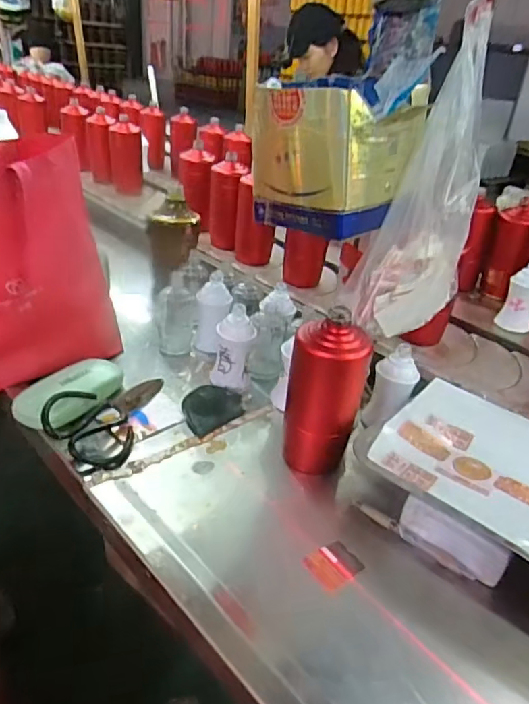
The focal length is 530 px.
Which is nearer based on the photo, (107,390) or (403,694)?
(403,694)

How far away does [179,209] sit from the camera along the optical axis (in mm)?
898

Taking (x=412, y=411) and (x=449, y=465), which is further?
(x=412, y=411)

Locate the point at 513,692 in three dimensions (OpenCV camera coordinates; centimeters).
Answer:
(20.1, 27.4, 41.3)

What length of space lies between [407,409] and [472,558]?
0.192m

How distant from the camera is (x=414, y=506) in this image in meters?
0.531

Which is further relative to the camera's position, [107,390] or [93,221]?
[93,221]

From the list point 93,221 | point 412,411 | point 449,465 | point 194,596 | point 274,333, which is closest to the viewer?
point 194,596

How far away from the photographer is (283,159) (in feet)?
1.734

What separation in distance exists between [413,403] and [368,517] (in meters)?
0.160

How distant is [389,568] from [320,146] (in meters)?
0.410

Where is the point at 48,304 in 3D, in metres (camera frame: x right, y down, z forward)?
(-0.273, -0.060, 0.669)

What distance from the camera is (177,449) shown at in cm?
62.3

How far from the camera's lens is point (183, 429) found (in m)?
0.658

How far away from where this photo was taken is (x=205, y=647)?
0.418 meters

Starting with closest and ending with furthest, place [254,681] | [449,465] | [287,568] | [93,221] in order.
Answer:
[254,681] → [287,568] → [449,465] → [93,221]

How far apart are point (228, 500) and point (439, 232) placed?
0.373m

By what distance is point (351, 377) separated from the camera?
1.803 feet

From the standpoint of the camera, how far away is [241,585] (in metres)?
0.472

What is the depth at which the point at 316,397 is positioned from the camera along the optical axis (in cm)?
57.3

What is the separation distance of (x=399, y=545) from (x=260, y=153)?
42.6 centimetres

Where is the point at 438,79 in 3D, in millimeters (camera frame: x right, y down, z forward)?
(176, -275, 541)

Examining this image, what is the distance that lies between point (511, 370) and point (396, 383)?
0.272 meters
